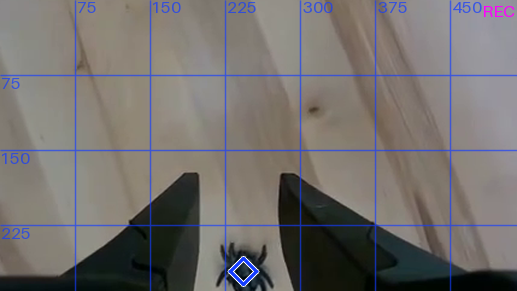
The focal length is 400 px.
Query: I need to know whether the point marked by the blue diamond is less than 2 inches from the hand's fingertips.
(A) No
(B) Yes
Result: (A)
